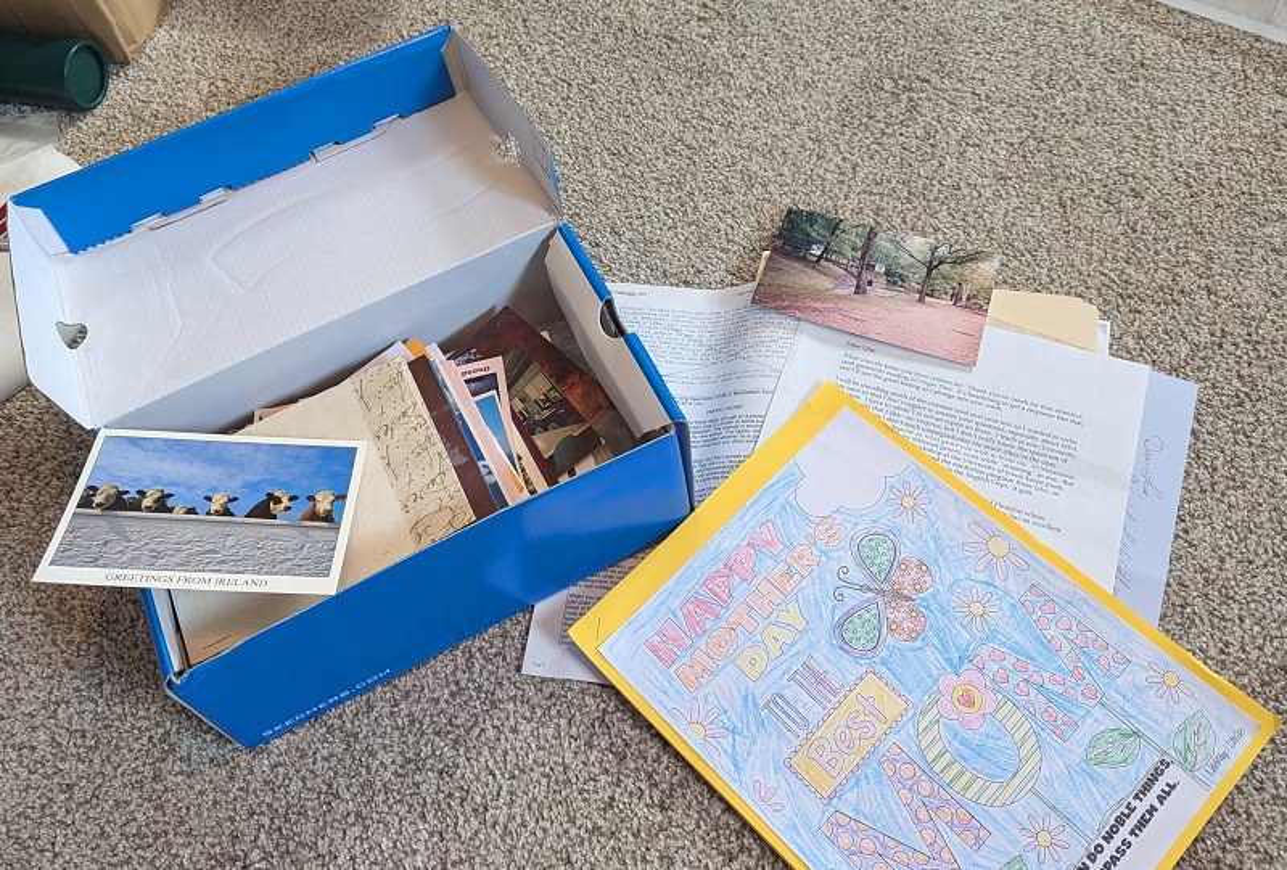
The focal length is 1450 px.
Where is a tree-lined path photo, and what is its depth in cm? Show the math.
Position in the image: (880, 283)
Opposite edges: (771, 258), (986, 312)
Size in the image = √((986 − 771)² + (312 − 258)²) = 222 px
Actual size ≈ 14.6 cm
Depth = focal length × actual size / size in the image = 1450 × 14.6 / 222 = 95.4 cm
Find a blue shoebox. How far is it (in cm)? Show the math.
Position in the image: (309, 306)
Opposite edges: (198, 127), (517, 610)
Size in the image = √((517 − 198)² + (610 − 127)²) = 579 px
Actual size ≈ 33.4 cm
Depth = focal length × actual size / size in the image = 1450 × 33.4 / 579 = 83.6 cm
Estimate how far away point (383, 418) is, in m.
0.838
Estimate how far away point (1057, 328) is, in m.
0.931
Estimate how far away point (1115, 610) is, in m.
0.826
